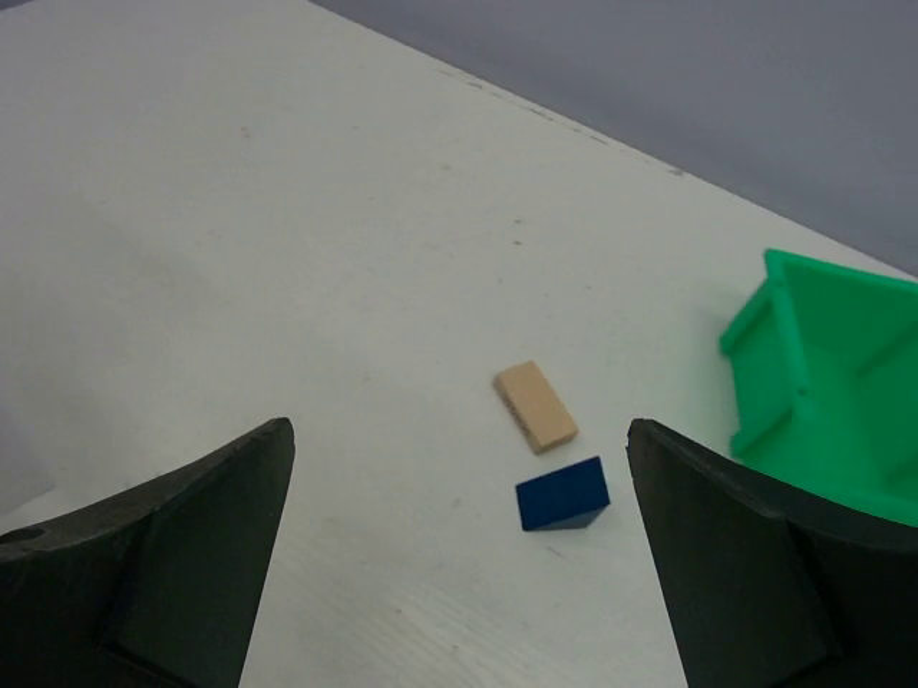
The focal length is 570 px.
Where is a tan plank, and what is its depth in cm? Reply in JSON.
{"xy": [534, 406], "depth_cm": 36.0}
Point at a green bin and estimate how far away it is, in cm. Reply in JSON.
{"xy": [839, 389], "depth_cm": 42.7}
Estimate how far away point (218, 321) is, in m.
0.360
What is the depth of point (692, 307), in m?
0.450
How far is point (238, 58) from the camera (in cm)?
54.2
